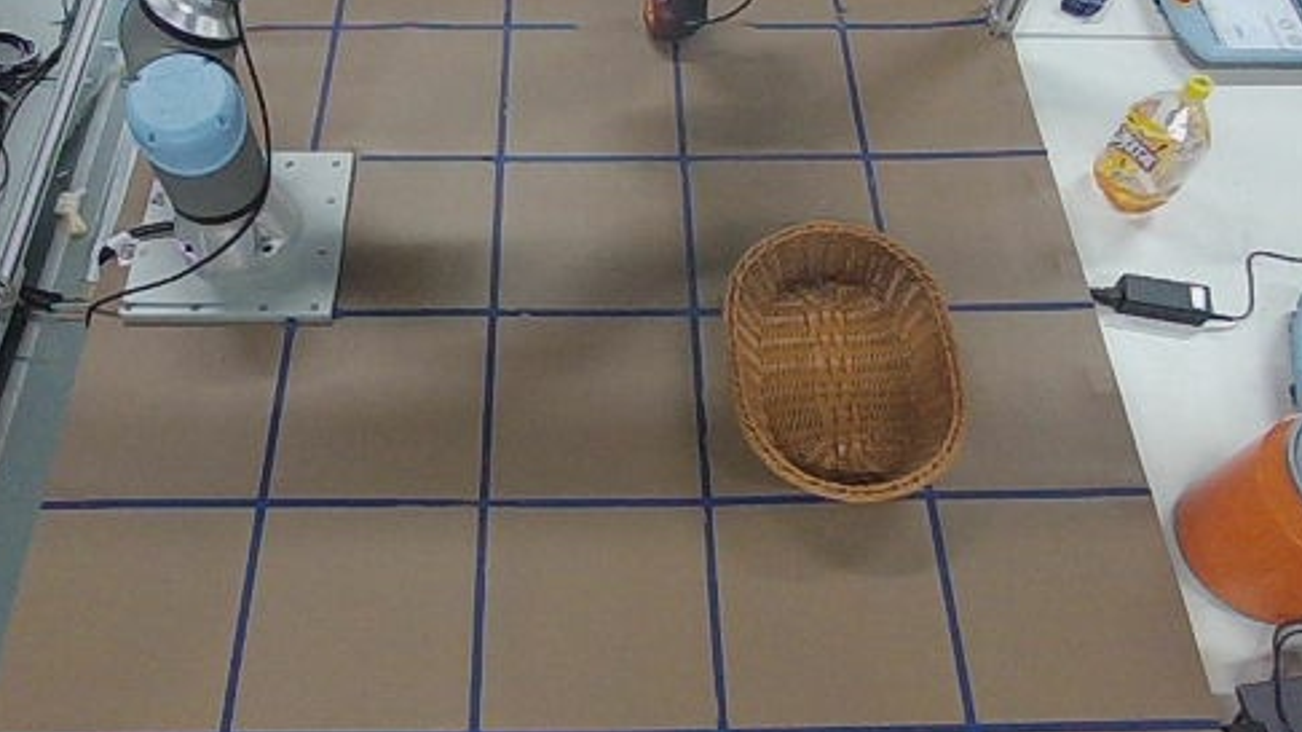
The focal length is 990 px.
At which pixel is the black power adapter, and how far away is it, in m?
(1188, 304), 1.251 m
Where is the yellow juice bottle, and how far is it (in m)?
(1147, 156), 1.273 m
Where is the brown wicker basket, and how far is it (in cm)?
(847, 360), 111.9 cm
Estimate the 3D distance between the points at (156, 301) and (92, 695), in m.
0.451
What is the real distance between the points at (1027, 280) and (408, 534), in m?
0.788
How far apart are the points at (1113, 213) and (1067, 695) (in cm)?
69.8
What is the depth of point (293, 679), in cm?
97.4
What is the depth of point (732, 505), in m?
1.056
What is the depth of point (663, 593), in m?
1.010
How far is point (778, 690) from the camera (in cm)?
96.3
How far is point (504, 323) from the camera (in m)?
1.172
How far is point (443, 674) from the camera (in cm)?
97.5
